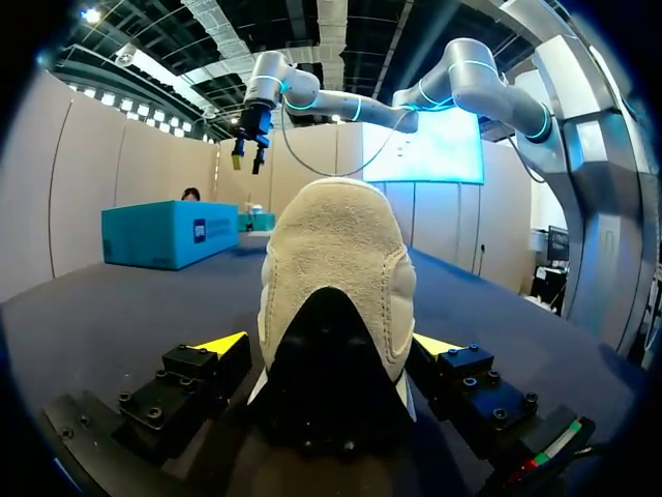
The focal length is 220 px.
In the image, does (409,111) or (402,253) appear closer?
(402,253)

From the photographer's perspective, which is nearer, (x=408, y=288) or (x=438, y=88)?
(x=408, y=288)

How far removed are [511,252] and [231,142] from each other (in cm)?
374.3

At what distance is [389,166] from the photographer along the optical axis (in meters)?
1.686

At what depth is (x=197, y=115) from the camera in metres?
4.483

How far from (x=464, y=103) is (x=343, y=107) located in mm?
401

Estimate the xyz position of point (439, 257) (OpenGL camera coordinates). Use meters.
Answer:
(1.140, -0.038, -2.069)

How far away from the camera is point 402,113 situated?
619 mm

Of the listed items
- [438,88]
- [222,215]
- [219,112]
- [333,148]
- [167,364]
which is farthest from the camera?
[219,112]

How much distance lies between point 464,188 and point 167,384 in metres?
2.566

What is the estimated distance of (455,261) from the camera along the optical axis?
2.060m

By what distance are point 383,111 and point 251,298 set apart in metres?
0.705

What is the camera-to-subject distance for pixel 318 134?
6.865 ft

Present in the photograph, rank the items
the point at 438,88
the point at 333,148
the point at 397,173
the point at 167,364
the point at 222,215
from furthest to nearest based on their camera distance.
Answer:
1. the point at 333,148
2. the point at 397,173
3. the point at 222,215
4. the point at 438,88
5. the point at 167,364

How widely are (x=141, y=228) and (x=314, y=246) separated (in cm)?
48.3

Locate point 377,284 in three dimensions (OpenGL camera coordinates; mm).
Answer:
(16, -10, -72)

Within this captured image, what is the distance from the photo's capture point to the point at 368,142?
1801mm

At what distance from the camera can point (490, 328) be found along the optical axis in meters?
0.186

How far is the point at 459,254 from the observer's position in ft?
6.878

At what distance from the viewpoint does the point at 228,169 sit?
2447 mm

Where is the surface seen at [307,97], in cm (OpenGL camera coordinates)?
(-6.3, 45.9, -52.5)

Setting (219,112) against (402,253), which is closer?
(402,253)

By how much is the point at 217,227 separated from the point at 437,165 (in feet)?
5.088
